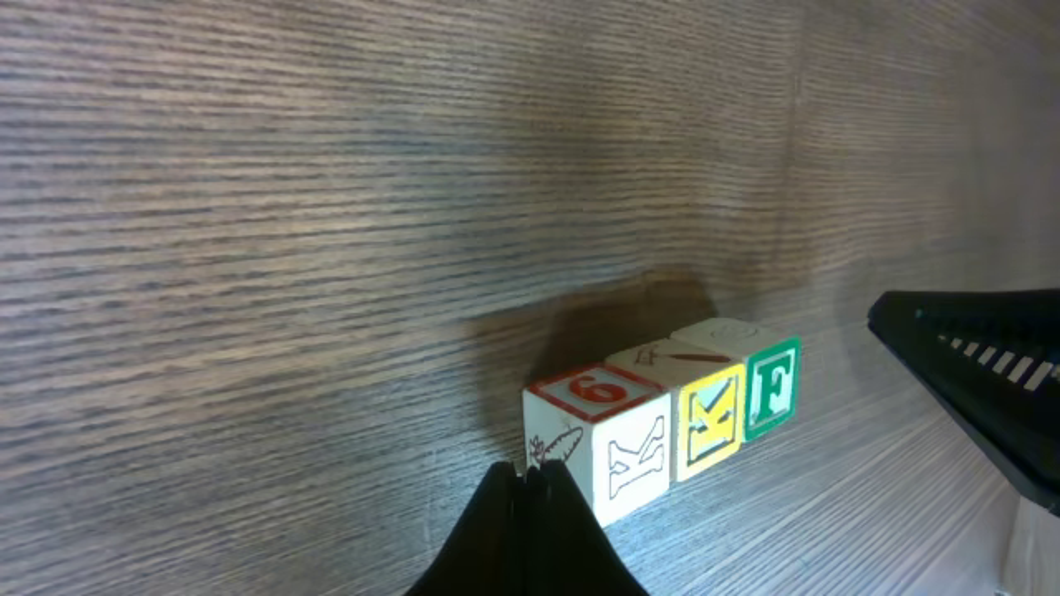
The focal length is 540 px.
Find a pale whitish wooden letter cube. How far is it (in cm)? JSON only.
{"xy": [593, 411], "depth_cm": 13.5}
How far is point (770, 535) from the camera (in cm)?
25.1
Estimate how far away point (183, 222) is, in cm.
10.0
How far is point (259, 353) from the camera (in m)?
0.112
